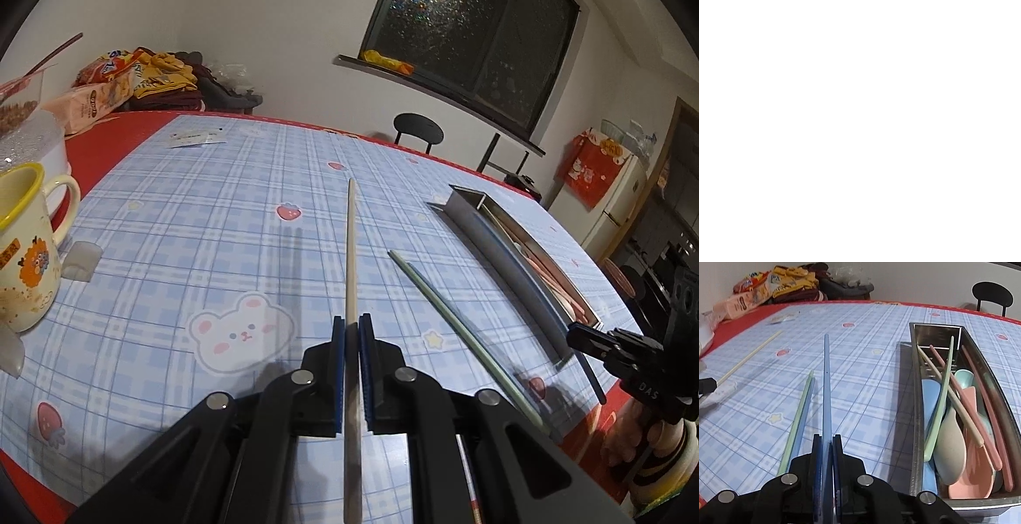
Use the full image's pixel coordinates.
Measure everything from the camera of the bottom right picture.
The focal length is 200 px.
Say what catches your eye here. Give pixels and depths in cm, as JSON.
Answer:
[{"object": "blue chopstick", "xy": [827, 379], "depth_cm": 19.5}]

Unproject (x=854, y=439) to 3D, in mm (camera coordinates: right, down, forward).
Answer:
(-4, 45, 193)

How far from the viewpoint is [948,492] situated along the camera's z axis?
131mm

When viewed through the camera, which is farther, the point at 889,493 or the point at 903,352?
the point at 903,352

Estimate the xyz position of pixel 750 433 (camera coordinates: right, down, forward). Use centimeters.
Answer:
(-12.0, 4.6, 20.2)

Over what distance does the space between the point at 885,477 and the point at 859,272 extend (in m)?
1.138

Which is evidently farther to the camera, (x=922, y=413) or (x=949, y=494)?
(x=922, y=413)

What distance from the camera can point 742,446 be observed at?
187 mm

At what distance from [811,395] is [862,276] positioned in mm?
1027

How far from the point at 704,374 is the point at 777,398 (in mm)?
223

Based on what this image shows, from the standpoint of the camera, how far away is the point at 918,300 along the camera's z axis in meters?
1.176

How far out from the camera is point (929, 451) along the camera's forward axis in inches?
5.67

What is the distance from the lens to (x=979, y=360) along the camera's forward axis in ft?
0.730

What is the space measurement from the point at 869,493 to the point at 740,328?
639 mm

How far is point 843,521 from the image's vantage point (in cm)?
6.7

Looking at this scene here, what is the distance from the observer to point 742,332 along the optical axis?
1.616 ft

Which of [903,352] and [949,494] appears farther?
[903,352]

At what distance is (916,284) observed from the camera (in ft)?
3.654
